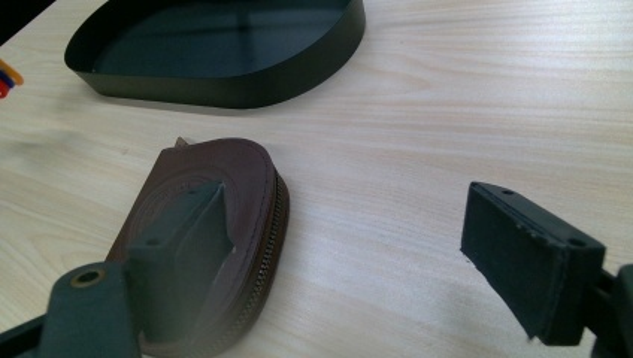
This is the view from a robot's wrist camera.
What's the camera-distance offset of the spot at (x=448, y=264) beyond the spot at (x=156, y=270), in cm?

7.1 cm

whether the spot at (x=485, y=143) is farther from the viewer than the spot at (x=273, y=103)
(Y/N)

N

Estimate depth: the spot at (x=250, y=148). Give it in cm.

17.1 cm

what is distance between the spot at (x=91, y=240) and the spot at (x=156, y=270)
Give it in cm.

17.6 cm

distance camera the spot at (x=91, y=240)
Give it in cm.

20.3 cm

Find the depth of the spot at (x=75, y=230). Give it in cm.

21.3 cm

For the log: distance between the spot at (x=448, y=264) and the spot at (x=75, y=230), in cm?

22.9 cm

